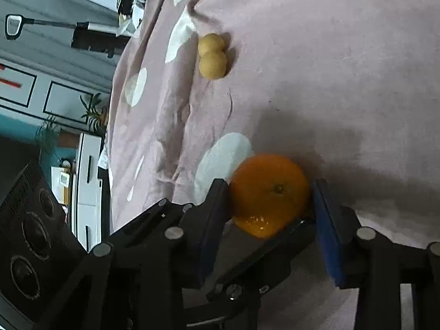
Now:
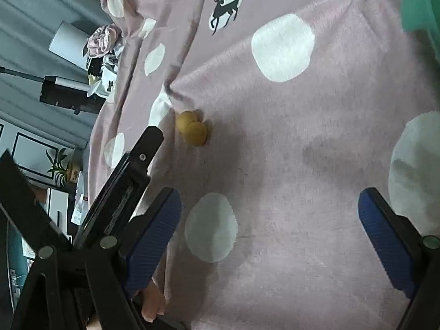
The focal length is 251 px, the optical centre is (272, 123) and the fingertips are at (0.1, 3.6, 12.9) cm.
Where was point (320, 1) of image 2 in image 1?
out of view
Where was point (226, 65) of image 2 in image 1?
out of view
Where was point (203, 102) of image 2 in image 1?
[233, 24]
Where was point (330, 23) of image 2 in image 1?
out of view
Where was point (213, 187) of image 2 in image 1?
[234, 126]
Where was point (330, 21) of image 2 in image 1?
out of view
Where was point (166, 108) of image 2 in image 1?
[188, 32]
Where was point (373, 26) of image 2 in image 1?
out of view
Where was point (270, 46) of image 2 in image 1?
out of view
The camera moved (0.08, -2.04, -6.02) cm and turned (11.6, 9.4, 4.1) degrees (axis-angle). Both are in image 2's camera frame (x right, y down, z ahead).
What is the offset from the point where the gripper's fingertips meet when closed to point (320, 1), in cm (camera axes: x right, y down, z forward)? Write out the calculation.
Match in image 1: out of view, so can't triangulate
Depth by eye ≈ 20.8 cm
Right of the camera ≈ 4.5 cm
Down from the camera ≈ -11.2 cm
Offset = (right, down, depth) - fingertips = (4.5, -11.2, 20.8) - (0.1, 3.6, 12.9) = (4.4, -14.8, 7.9) cm
Between the fingers? no
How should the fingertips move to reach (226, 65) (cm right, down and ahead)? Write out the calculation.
Match in image 1: out of view, so can't triangulate
Depth by eye ≈ 26.8 cm
Right of the camera ≈ -5.1 cm
Down from the camera ≈ -6.4 cm
Offset = (right, down, depth) - fingertips = (-5.1, -6.4, 26.8) - (0.1, 3.6, 12.9) = (-5.2, -10.0, 13.9) cm
Between the fingers? no
